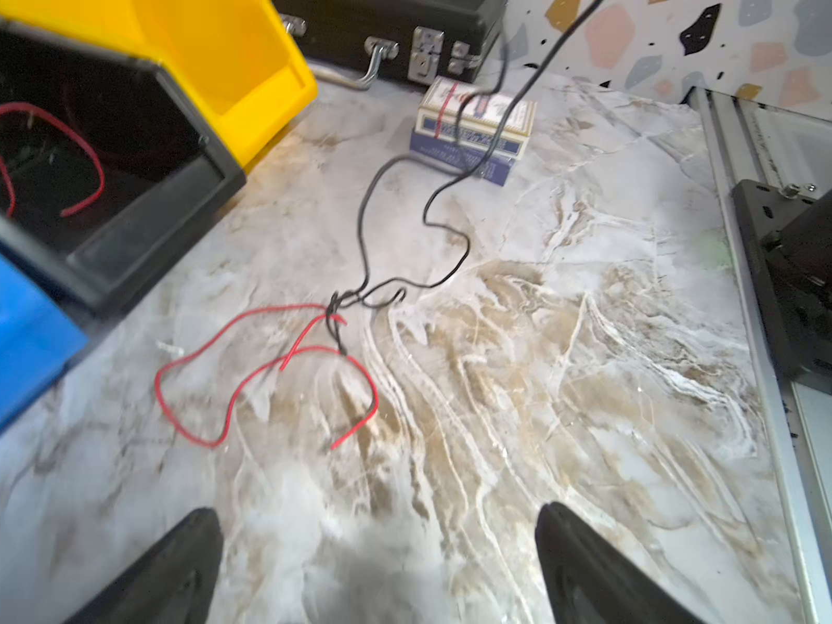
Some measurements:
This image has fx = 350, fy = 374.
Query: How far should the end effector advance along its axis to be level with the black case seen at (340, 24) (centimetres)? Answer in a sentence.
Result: Moving straight along its axis, the tool tip reaches the level of the black case seen at (340, 24) after 38.5 cm.
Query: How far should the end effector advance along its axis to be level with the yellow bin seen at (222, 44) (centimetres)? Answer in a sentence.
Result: Moving straight along its axis, the tool tip reaches the level of the yellow bin seen at (222, 44) after 28.8 cm.
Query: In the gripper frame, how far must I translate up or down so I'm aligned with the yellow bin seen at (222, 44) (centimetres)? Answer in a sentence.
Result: The gripper's vertical error to the yellow bin seen at (222, 44), expressed in its own frame, is 15.0 cm up.
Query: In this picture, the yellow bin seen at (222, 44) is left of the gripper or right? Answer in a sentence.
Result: With respect to the fingers, the yellow bin seen at (222, 44) is located on the left.
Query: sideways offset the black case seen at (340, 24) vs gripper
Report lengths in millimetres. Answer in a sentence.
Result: Measured sideways from the fingers, the position of the black case seen at (340, 24) is 38 mm to the left.
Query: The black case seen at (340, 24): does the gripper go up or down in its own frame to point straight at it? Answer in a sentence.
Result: To aim directly at the black case seen at (340, 24), the end effector must shift, in its own frame, up.
